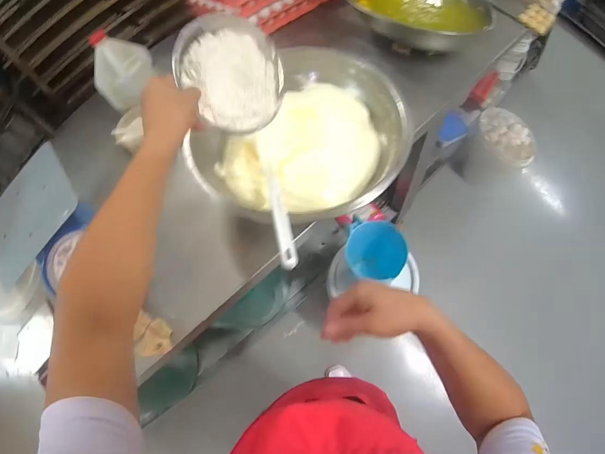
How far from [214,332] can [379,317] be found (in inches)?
35.57

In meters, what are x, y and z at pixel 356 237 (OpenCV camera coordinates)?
(0.143, 0.027, 0.871)

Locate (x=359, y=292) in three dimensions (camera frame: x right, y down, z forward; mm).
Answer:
(69, 77, 390)

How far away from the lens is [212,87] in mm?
449

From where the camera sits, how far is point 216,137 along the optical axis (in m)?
0.651

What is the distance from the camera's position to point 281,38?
3.031 feet

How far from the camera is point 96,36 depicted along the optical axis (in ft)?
1.948

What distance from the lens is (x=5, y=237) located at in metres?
0.432

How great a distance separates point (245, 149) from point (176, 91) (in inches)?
11.44

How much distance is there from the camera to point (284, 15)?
0.881 meters

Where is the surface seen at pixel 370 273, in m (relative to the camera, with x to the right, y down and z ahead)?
(0.182, 0.120, 0.869)

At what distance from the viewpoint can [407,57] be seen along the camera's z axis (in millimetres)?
785

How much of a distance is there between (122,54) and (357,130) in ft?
1.932

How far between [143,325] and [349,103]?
60.9 centimetres

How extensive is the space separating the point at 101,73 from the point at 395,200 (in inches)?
44.47

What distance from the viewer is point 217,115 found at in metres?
0.456

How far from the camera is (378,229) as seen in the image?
33.60 inches
